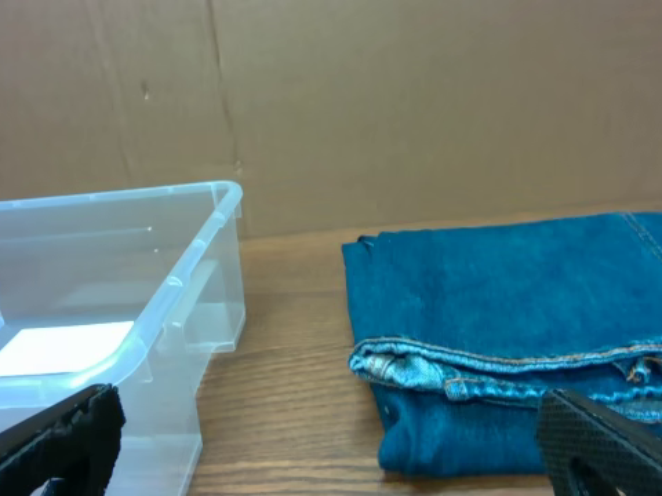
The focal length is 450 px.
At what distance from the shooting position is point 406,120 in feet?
1.938

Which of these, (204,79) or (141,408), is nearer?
(141,408)

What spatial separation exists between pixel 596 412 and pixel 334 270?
459 mm

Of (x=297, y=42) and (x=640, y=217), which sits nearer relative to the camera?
(x=640, y=217)

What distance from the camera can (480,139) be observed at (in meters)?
0.606

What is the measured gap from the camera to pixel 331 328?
1.417 ft

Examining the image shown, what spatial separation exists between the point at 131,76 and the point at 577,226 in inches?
20.96

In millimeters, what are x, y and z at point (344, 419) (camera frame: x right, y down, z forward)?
(10, 126, 330)

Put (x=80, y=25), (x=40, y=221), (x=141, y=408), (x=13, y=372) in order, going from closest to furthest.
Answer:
(x=141, y=408), (x=13, y=372), (x=40, y=221), (x=80, y=25)

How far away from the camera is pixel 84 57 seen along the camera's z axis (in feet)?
1.750

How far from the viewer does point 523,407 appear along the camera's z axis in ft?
0.877

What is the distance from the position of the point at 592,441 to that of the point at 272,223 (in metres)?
0.583

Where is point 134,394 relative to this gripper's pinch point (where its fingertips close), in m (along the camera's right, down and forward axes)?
(-0.096, 0.038, 0.124)

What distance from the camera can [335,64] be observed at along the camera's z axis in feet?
1.830

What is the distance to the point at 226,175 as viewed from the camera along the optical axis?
0.607m

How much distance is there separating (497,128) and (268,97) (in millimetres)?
307

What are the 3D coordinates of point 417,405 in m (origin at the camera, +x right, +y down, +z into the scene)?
(0.053, 0.097, 0.275)

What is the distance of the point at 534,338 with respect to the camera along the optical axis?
31.5cm

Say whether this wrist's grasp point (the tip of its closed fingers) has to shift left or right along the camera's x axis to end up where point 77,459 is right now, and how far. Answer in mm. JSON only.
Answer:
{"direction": "left", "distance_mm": 45}

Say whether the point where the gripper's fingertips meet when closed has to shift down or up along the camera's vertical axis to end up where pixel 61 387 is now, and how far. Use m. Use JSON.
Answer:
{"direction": "down", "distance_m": 0.025}

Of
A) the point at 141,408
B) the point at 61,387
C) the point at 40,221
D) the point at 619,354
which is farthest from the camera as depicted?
the point at 40,221

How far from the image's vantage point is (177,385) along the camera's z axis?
0.276 m

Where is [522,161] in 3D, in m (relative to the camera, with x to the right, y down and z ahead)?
(0.265, -0.120, 0.621)

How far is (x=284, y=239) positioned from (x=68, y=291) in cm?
27.4

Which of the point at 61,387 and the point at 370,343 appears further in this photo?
the point at 370,343

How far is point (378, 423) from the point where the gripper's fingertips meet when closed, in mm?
248

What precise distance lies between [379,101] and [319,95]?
7.9cm
